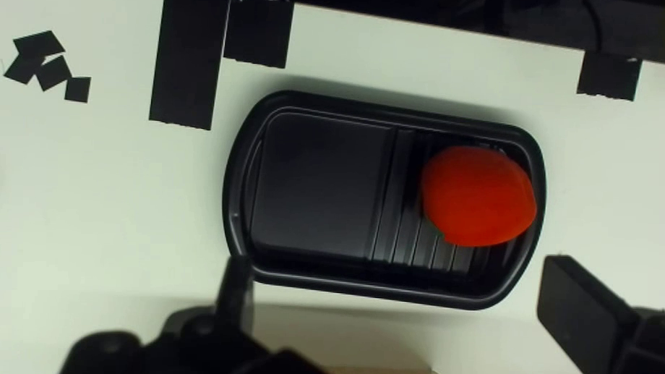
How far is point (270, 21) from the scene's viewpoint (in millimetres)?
423

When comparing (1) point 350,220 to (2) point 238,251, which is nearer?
(2) point 238,251

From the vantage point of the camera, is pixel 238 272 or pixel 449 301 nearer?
pixel 238 272

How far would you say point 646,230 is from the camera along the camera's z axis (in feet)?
1.623

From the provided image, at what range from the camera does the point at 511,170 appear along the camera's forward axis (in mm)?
398

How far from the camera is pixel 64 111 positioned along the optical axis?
0.416 m

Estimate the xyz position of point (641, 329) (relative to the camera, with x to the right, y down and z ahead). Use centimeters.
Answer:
(6.7, 3.1, 12.1)

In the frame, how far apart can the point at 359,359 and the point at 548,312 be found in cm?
35.0

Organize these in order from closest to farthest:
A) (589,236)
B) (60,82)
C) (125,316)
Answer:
(60,82) → (125,316) → (589,236)

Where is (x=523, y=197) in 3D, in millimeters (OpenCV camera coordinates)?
(137, 8, 395)

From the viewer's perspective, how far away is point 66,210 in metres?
0.430

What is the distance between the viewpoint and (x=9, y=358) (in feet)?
1.466

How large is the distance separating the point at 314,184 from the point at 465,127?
0.128 m

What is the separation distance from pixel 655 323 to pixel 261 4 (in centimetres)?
36.7

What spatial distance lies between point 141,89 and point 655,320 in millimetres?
388

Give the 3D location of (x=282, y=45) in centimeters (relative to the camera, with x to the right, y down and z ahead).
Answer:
(-4.0, -11.3, 42.7)

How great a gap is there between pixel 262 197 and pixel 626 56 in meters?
0.322

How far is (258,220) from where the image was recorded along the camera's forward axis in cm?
44.4

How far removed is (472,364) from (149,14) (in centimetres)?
41.5

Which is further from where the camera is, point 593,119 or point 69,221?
point 593,119

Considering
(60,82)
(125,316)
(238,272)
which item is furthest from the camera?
(125,316)

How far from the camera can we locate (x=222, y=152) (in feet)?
1.433

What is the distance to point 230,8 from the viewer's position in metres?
0.417
